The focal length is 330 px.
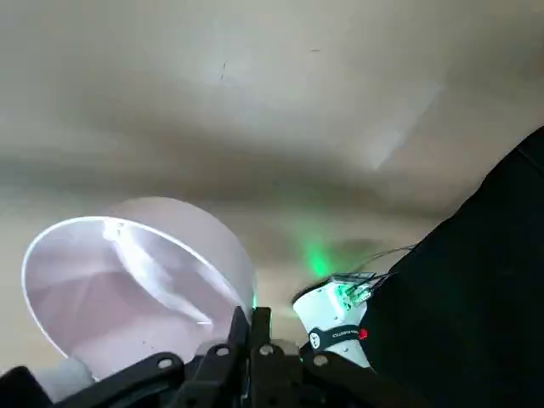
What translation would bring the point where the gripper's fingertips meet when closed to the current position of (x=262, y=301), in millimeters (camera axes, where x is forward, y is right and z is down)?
(668, -19, 185)

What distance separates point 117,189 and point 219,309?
0.287 meters

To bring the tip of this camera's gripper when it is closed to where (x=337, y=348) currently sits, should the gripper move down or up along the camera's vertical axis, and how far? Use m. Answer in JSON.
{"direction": "down", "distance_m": 0.269}

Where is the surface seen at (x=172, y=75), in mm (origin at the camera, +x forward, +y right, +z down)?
(343, -105, -136)

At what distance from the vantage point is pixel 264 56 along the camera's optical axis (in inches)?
14.09

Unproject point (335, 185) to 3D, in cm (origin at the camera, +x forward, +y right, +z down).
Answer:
(56.4, 10.6, -3.4)

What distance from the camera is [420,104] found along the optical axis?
18.99 inches

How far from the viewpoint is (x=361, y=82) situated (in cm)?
42.2

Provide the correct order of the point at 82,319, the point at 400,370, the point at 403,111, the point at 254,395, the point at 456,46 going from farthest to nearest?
the point at 400,370 → the point at 403,111 → the point at 456,46 → the point at 82,319 → the point at 254,395

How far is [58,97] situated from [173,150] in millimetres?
131

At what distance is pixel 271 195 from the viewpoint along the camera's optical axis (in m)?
0.533

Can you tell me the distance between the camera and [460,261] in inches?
29.08

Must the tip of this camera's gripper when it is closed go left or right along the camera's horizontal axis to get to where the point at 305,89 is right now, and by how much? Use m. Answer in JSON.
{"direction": "right", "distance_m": 0.048}

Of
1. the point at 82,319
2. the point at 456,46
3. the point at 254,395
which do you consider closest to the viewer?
the point at 254,395

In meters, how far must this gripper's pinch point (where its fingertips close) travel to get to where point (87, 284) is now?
0.115

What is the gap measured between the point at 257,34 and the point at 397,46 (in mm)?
179

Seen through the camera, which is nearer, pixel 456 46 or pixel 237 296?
pixel 237 296

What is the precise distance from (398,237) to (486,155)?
259 millimetres

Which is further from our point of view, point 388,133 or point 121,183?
point 388,133

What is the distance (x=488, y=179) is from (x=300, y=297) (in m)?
0.523

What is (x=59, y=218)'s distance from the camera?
43.7 cm

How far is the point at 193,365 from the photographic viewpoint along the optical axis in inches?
4.25

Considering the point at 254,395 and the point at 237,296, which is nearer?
the point at 254,395

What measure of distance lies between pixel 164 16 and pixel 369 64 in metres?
0.243

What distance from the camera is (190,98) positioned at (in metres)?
0.368

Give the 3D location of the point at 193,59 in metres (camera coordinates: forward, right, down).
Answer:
(0.337, -0.082, -0.151)

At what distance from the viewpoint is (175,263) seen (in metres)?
0.219
